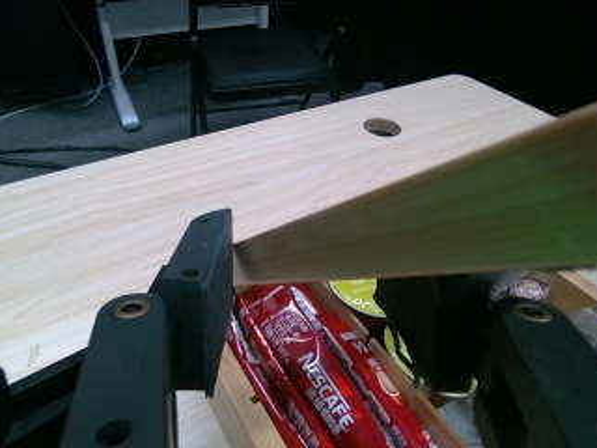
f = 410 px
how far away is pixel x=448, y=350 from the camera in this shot Estimated at 7.9 cm.
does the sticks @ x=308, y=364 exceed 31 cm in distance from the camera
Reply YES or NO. NO
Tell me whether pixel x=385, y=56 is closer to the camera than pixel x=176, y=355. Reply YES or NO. NO
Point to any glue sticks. No glue sticks in view, so I can't say.
